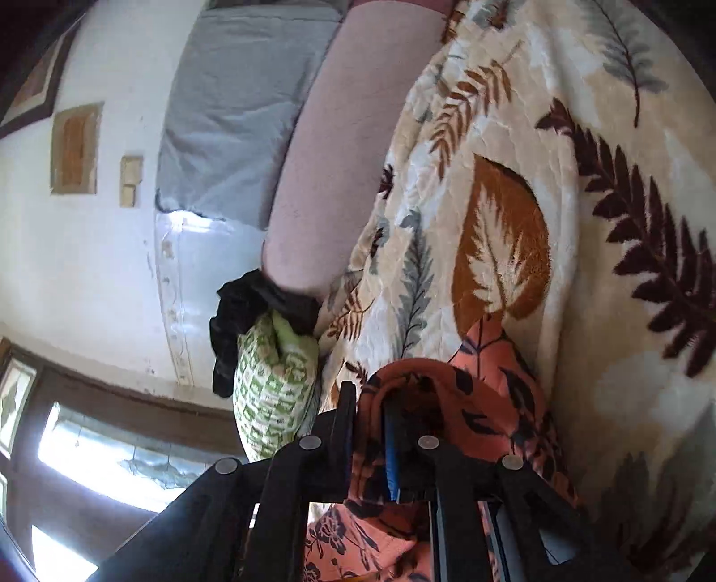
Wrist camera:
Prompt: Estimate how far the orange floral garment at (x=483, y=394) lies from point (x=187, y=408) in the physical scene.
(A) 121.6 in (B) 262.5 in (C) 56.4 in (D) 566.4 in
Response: C

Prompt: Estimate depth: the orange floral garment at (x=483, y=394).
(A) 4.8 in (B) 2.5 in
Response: A

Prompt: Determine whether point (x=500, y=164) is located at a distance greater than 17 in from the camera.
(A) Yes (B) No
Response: B

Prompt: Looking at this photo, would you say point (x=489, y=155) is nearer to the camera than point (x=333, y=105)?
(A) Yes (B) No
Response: A

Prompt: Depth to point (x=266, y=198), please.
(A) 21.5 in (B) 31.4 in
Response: A

